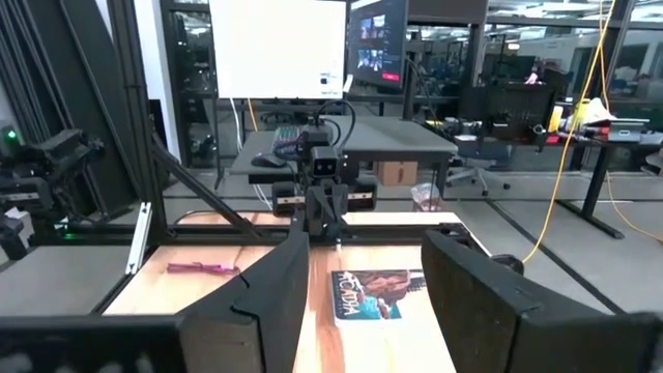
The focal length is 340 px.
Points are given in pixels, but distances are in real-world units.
distance the spot at column 239, row 92 to the spot at column 558, row 247: 2.85 m
distance the spot at column 481, row 140 to the spot at column 314, row 321: 2.04 m
distance the spot at column 399, row 178 to the spot at column 614, row 228: 1.79 m
distance from camera to the spot at column 481, row 140: 2.26 m
